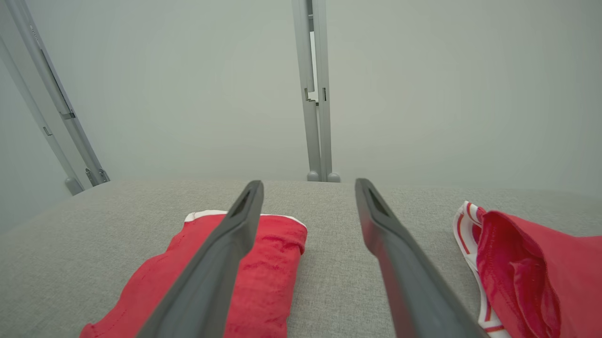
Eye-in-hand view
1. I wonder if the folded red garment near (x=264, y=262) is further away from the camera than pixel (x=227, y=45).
no
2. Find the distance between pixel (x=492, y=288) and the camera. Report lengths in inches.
Looking through the camera, pixel (x=492, y=288) is about 7.6 in away.
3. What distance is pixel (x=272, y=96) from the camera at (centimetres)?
The camera is separated from pixel (x=272, y=96) by 69.6 cm.
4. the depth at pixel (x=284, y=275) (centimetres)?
From where the picture was taken, pixel (x=284, y=275) is about 21.1 cm away.
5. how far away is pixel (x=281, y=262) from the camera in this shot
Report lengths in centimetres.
From the lens, pixel (x=281, y=262) is about 21.8 cm away.
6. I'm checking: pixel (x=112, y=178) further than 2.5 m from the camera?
no
